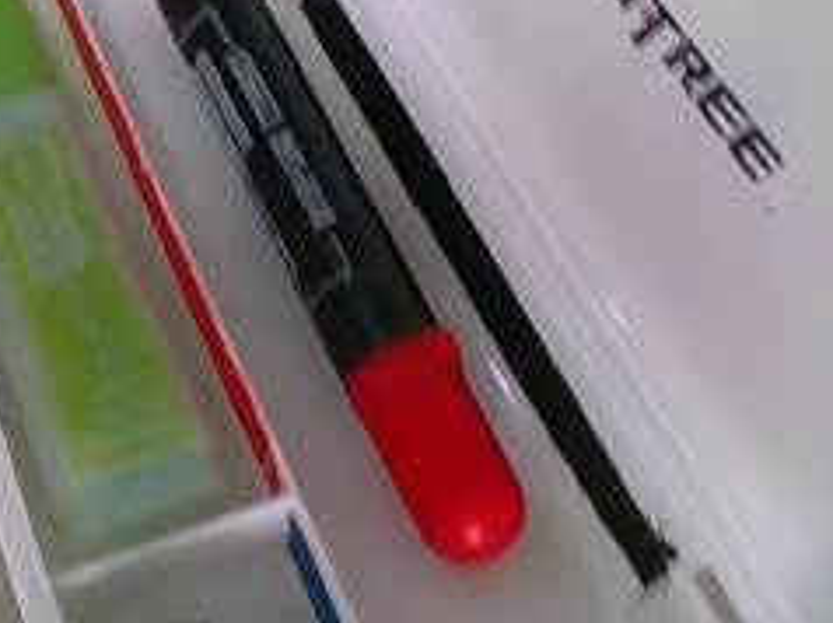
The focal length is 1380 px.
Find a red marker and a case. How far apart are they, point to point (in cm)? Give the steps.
Red marker: pixel (397, 362), depth ≈ 21.7 cm
Case: pixel (677, 12), depth ≈ 20.4 cm
Offset across the image ≈ 6.7 cm
Depth offset = 21.7 - 20.4 = 1.3 cm
Straight-line distance = √(offset across the image² + depth offset²) = √(6.7² + 1.3²) = 6.8 cm
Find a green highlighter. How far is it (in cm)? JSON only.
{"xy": [124, 456], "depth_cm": 21.2}
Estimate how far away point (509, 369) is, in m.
0.237
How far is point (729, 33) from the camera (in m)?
0.196
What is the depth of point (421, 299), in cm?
22.8
